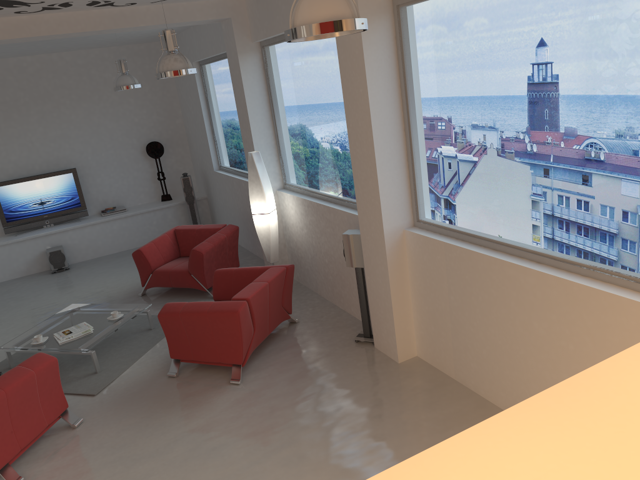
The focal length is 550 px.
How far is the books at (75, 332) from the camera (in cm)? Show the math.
Edge pixels: (56, 340), (92, 326)
Actual span ≈ 40.9 cm
Span in pixels = √((92 − 56)² + (340 − 326)²) = 39 px
Depth = focal length × actual span ÷ span in pixels = 550 × 40.9 ÷ 39 = 576.8 cm
